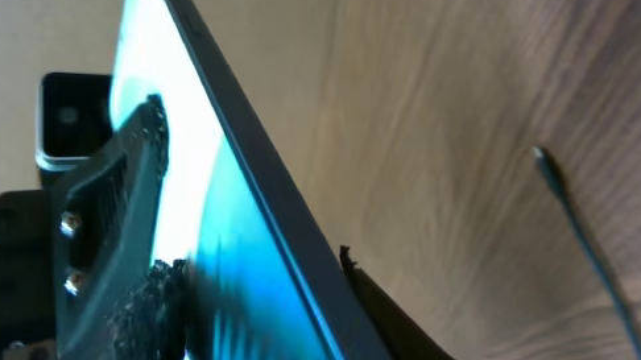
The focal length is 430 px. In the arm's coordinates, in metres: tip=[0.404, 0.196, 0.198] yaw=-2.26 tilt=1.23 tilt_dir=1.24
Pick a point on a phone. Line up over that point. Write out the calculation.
Phone: at (223, 199)
Where the gripper would land: right of the picture
Gap right in the picture ≈ -0.008 m
Gap up in the picture ≈ 0.024 m
Picture right, in the arm's axes = (cos(yaw), sin(yaw)) = (cos(-2.26), sin(-2.26)) = (-0.636, -0.772)
Picture up, in the arm's axes = (-sin(yaw), cos(yaw)) = (0.772, -0.636)
Move = gap right × picture right + gap up × picture up = -0.008 × (-0.636, -0.772) + 0.024 × (0.772, -0.636) = (0.024, -0.009) m
New position = tip + move = (0.404, 0.196) + (0.024, -0.009) = (0.428, 0.187) m
Distance to move = √(0.024² + (-0.009)²) = 0.026 m
Already lined up (within 0.02 m)? 0.026 ≥ 0.02, so no
